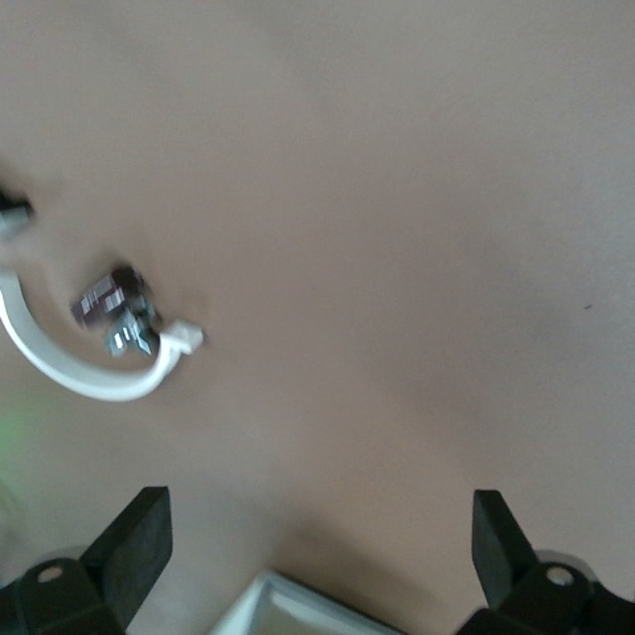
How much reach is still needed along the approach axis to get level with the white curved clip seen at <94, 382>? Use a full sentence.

The approach-axis offset between the TCP and the white curved clip seen at <94, 382> is 0.306 meters.

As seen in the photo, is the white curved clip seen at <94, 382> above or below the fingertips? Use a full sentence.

In the photo, the white curved clip seen at <94, 382> is above the fingertips.

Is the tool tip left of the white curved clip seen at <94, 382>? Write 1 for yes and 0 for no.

0

